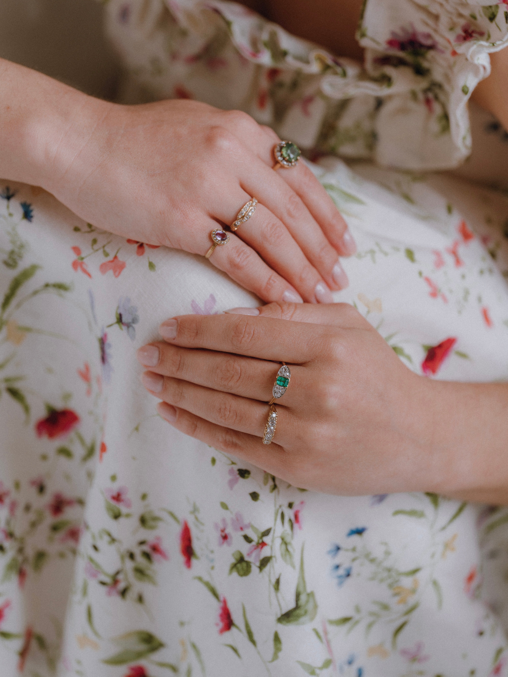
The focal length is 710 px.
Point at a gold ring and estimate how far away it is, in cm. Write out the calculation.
Pixel: (270, 426)
Edges: (267, 443), (274, 405)
Span in pixels = sqrt((274 - 267)^2 + (443 - 405)^2) = 39 px
True span: about 2.0 cm
Distance = focal length * true span / span in pixels = 710 * 2.0 / 39 = 36.4 cm
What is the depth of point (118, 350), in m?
0.39
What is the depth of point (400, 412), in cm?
38.6
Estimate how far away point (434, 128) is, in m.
0.47
